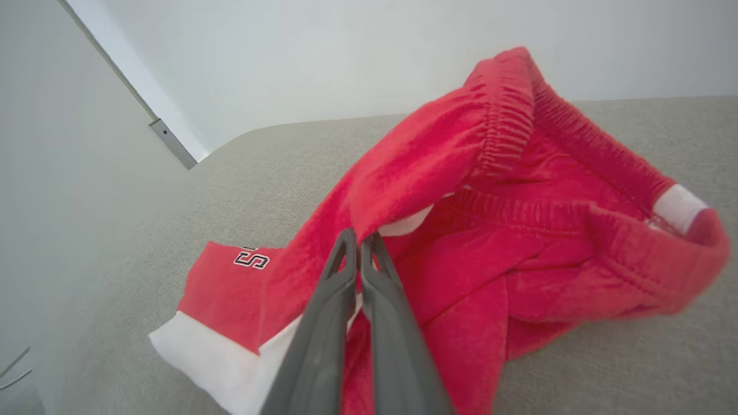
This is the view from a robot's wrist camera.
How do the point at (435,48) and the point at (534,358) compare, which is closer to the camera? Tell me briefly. The point at (534,358) is the nearer one.
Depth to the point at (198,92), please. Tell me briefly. The depth is 844 mm.
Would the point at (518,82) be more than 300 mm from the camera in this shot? Nope
